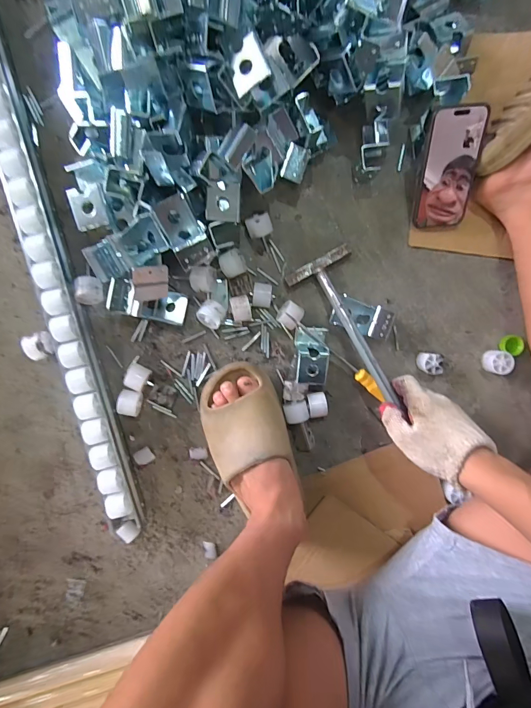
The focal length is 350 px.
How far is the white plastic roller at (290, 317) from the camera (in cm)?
51.0
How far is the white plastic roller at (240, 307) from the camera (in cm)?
50.7
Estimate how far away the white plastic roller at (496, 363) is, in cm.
54.1
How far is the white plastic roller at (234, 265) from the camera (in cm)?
50.5
